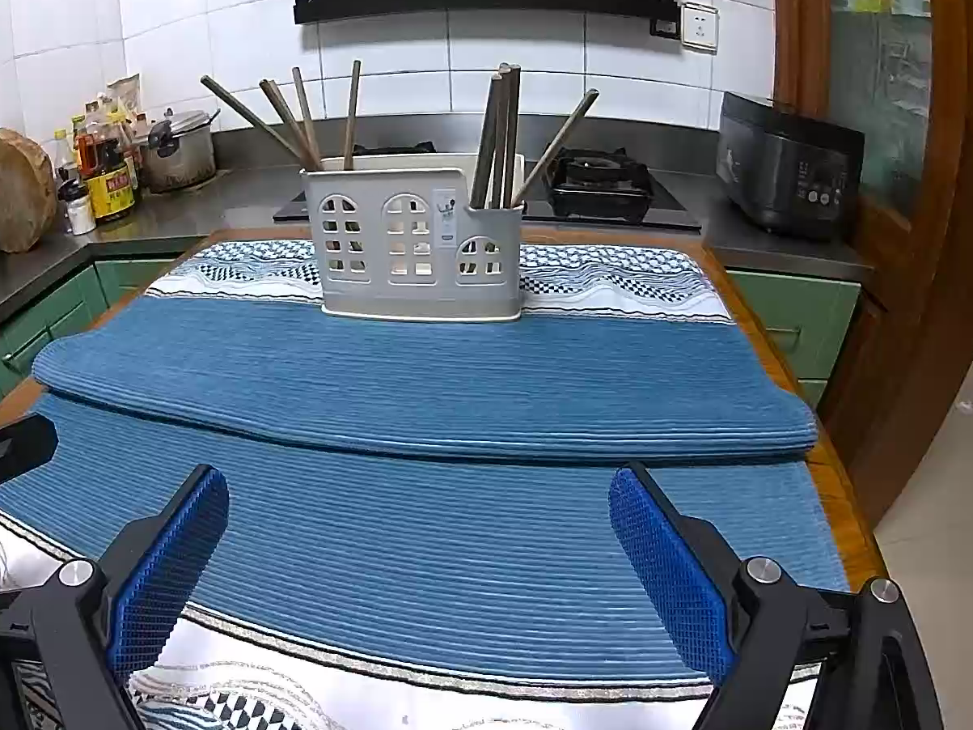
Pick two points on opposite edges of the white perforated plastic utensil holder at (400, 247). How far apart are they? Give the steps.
Real size ≈ 18.5 cm
Edges: (313, 237), (519, 237)
Size in the image = 519 − 313 = 206 px
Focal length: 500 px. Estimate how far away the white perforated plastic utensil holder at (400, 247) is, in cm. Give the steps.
Depth = focal length × real size / size in the image = 500 × 18.5 / 206 = 44.9 cm
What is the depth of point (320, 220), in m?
0.434
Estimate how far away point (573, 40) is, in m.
0.987
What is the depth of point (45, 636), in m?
0.048
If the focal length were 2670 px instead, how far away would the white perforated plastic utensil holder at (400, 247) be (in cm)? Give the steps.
Depth = focal length × real size / size in the image = 2670 × 18.5 / 206 = 239.8 cm
